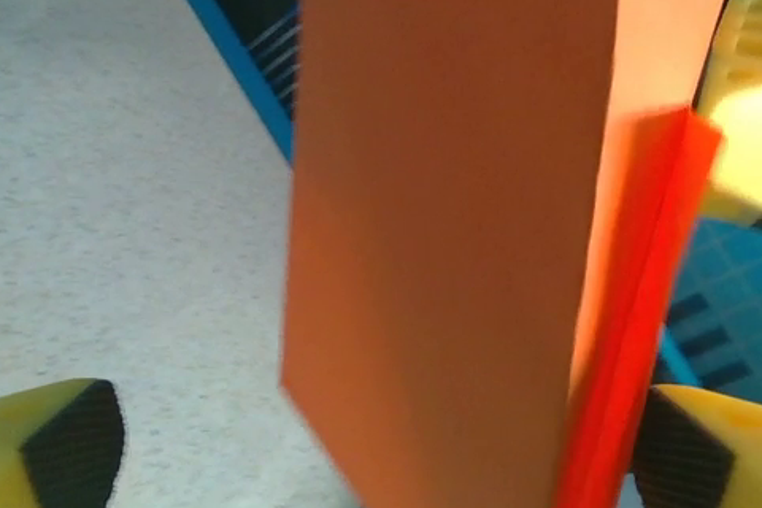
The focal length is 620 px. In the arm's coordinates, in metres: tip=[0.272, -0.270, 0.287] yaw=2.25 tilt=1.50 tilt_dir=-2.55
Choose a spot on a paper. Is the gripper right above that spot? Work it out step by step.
Paper: pixel (464, 107)
Where the gripper would land: (375, 411)
Gap right in the image ≈ -0.024 m, ignoring height (the point only appears right of the landing spot because of the viewpoint)
Gap up in the image ≈ 0.021 m
Image right, in the arm's axes = (cos(yaw), sin(yaw)) = (cos(2.25), sin(2.25)) = (-0.628, 0.778)
Image up, in the arm's axes = (-sin(yaw), cos(yaw)) = (-0.778, -0.628)
Move = gap right × image right + gap up × image up = -0.024 × (-0.628, 0.778) + 0.021 × (-0.778, -0.628) = (-0.001, -0.032) m
Target = tip + move = (0.272, -0.270) + (-0.001, -0.032) = (0.271, -0.302) m
Distance to move = √((-0.001)² + (-0.032)²) = 0.032 m
Lined up (within 0.02 m)? 0.032 ≥ 0.02, so no
